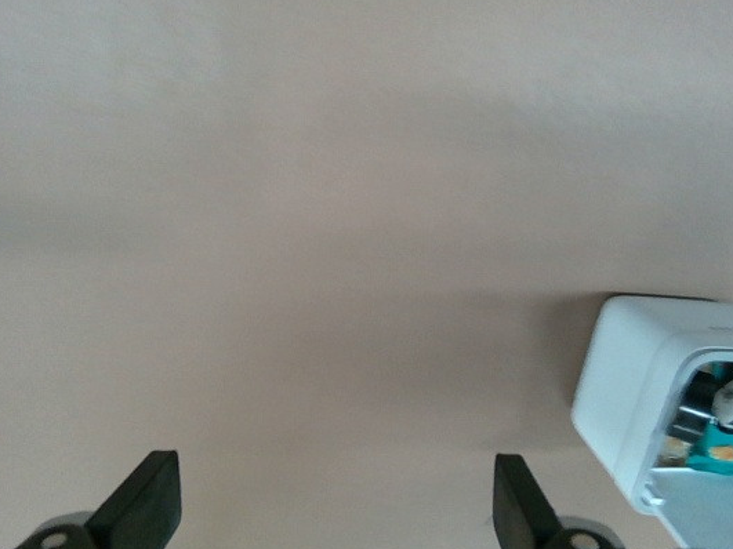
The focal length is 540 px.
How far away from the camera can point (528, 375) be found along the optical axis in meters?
0.50

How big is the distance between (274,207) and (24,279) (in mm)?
202

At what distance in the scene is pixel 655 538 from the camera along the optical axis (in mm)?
594

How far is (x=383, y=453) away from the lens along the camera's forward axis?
1.670ft

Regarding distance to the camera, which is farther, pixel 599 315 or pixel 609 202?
pixel 599 315

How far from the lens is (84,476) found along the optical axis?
0.48 m

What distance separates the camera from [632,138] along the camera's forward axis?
43.3cm

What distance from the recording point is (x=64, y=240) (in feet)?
1.34

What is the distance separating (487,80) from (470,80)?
0.01 metres

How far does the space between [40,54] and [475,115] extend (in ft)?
1.01

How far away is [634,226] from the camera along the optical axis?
45.9cm

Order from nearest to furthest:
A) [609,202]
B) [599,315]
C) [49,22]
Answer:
[49,22] → [609,202] → [599,315]

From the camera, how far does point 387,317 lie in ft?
1.51

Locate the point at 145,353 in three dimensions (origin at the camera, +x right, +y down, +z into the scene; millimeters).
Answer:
(-185, 67, 446)

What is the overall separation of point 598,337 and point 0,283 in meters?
0.50

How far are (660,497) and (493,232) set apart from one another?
242 millimetres

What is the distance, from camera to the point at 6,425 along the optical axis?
0.45m

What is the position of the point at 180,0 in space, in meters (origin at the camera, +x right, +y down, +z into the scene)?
(-0.126, -0.185, 0.363)

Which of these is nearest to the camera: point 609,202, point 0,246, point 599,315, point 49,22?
point 49,22

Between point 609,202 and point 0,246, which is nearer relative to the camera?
point 0,246

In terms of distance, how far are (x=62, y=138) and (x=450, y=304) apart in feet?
1.07

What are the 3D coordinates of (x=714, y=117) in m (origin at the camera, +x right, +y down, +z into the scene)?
(0.285, -0.128, 0.435)
